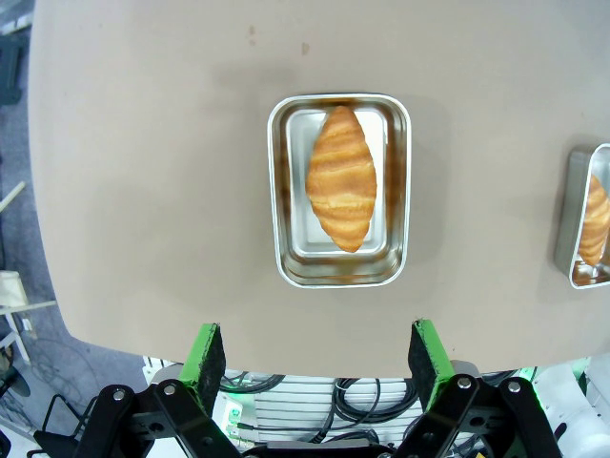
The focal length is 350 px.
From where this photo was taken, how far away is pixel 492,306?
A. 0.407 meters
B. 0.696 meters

A.

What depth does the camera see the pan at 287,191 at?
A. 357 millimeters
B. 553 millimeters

A.

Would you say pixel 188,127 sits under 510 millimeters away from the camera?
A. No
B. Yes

B.

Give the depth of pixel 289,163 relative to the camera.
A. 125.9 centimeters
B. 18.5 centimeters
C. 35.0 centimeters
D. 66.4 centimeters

C.

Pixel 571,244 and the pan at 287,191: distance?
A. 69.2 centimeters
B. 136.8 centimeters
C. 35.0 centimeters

C.

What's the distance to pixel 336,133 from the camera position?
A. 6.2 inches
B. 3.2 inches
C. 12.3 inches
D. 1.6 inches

C.

